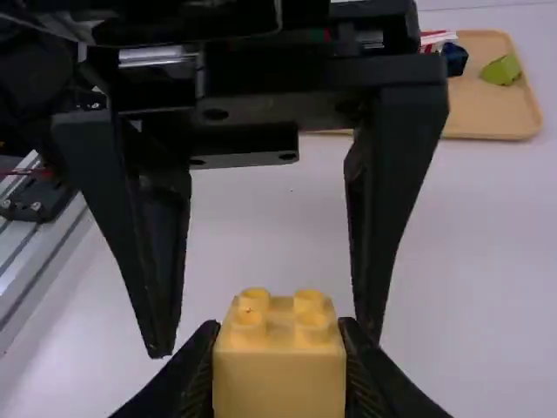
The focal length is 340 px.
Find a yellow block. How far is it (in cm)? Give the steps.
Pixel: (279, 354)
Opposite edges: (213, 353), (345, 353)
Apparent span = 345 − 213 = 132 px
True span ≈ 3.1 cm
Distance = focal length × true span / apparent span = 340 × 3.1 / 132 = 8.0 cm
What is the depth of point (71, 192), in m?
0.383
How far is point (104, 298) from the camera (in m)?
0.332
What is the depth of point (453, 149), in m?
0.399
